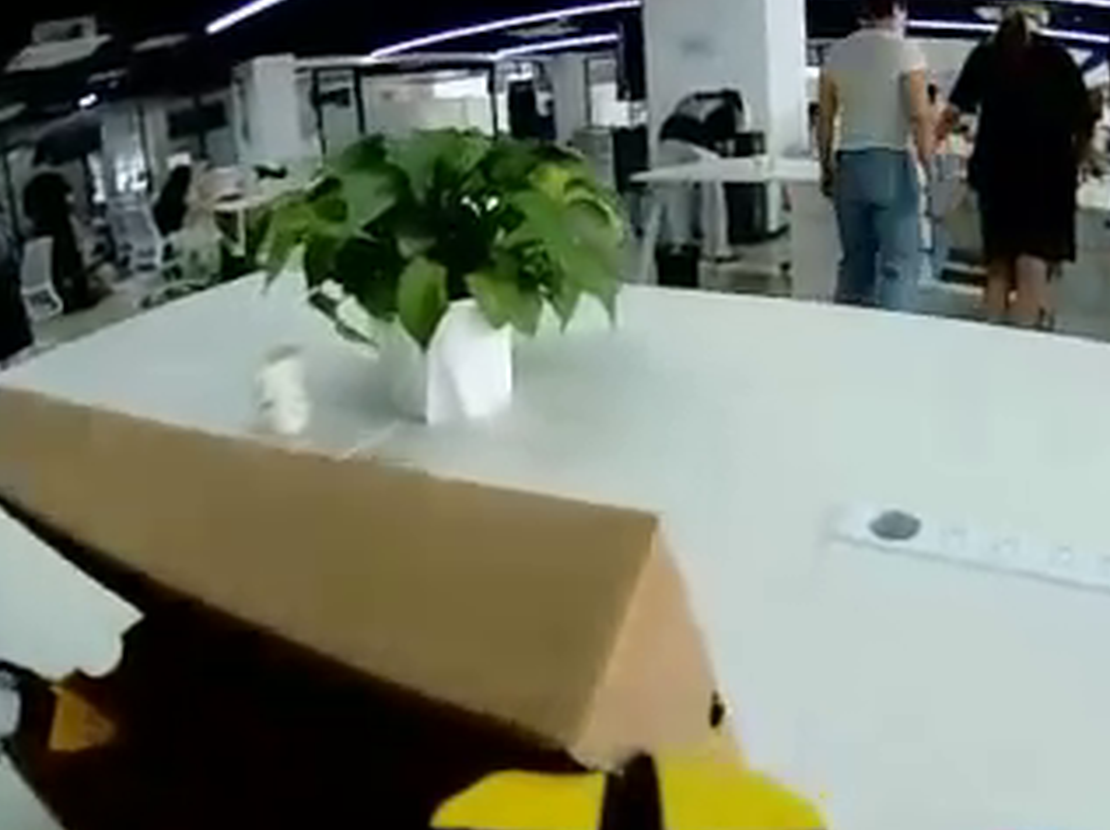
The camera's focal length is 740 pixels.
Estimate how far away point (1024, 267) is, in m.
2.534
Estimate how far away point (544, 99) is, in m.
5.890
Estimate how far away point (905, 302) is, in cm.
281.6
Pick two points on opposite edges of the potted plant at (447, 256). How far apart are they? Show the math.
Actual size ≈ 29.1 cm
Edges: (353, 339), (570, 150)
Size in pixels = √((570 − 353)² + (339 − 150)²) = 288 px
